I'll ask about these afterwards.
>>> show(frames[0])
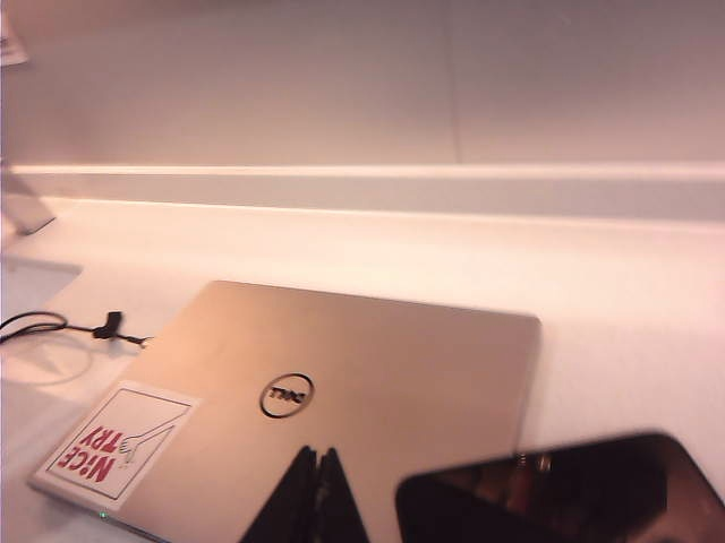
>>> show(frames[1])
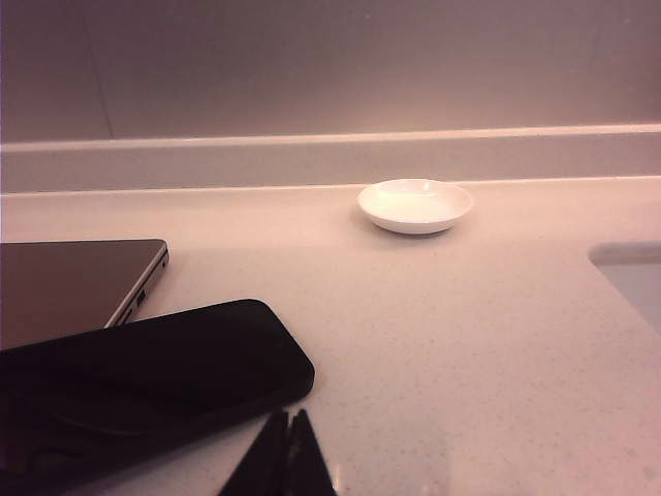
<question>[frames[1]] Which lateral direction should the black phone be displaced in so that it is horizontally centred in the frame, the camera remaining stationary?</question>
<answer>right</answer>
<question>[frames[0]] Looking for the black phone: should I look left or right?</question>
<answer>right</answer>
